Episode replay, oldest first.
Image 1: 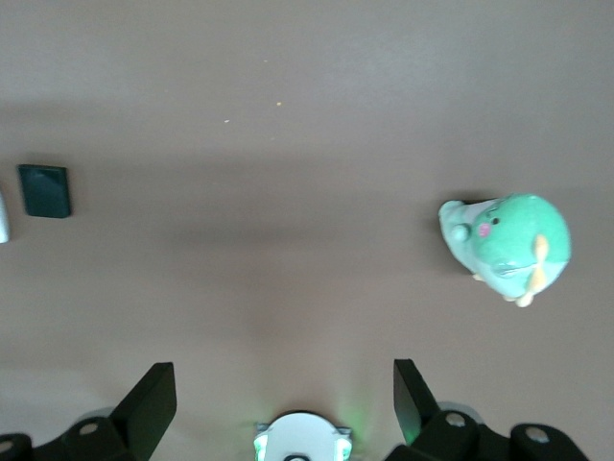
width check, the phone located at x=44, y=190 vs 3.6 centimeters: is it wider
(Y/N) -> Y
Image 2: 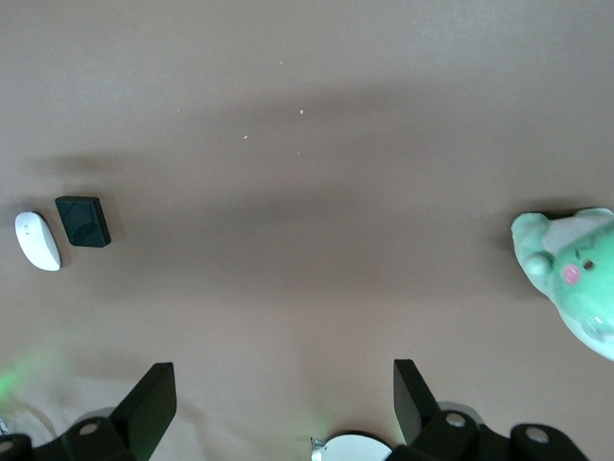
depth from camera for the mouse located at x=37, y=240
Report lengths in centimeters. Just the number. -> 62.9
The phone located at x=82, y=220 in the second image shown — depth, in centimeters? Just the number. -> 58.3
